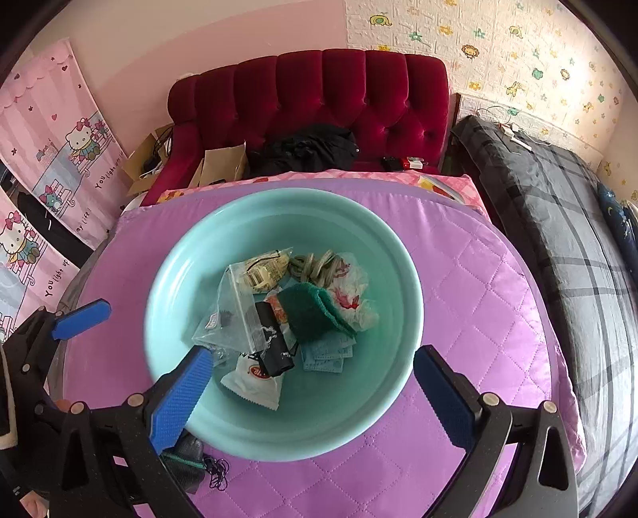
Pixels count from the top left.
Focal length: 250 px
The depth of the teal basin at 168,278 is 23.5 cm.
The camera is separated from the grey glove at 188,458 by 18.5 cm.
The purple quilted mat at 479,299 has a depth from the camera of 26.2 cm.
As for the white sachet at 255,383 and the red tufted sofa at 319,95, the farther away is the red tufted sofa.
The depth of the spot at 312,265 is 24.1 cm.
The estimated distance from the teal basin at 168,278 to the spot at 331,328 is 18.3 cm.
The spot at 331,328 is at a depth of 23.4 cm.
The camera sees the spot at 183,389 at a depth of 7.9 cm.
